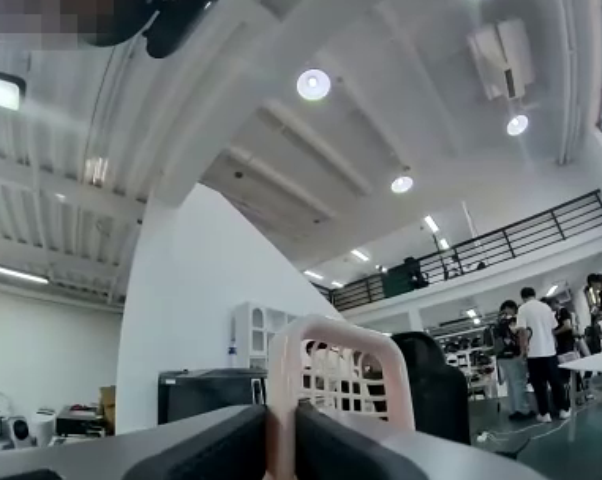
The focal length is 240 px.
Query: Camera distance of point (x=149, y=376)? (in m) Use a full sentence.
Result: Looking through the camera, point (x=149, y=376) is about 1.153m away.
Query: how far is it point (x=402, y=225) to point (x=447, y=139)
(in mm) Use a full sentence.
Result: The 3D distance between point (x=402, y=225) and point (x=447, y=139) comes to 2499mm.
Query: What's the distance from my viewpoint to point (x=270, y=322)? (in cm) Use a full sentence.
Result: The estimated depth of point (x=270, y=322) from the camera is 280.1cm.
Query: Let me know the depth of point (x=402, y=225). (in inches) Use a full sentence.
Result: The estimated depth of point (x=402, y=225) from the camera is 255.8in.
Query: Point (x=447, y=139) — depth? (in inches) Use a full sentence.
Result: Seen from the camera, point (x=447, y=139) lies at a depth of 213.3in.
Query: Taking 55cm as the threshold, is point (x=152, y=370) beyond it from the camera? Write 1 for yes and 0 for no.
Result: 1
